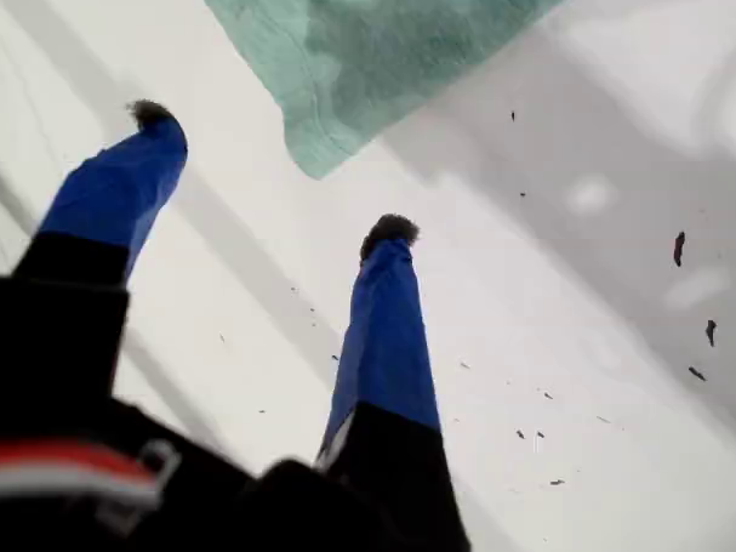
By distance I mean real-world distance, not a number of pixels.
Operator: Straight-line distance, pixel [615, 83] to pixel [633, 102]?
Robot: 0.6 centimetres
Operator: Let me know the depth of pixel [655, 124].
Robot: 14.5 centimetres
Operator: Measure how far pixel [655, 124] and pixel [651, 111] are from each other.
Robot: 0.3 centimetres
Operator: What's the range from the camera to pixel [608, 95]?
Robot: 14.7 centimetres
Operator: Tell me the distance between the camera and pixel [651, 111].
Robot: 14.4 centimetres
Operator: Find the depth of pixel [633, 102].
Robot: 14.5 centimetres
Operator: What depth would a depth sensor at the camera report for pixel [735, 157]?
Robot: 14.0 centimetres
Operator: What's the z-distance of pixel [615, 83] from the camera?
Robot: 14.5 centimetres
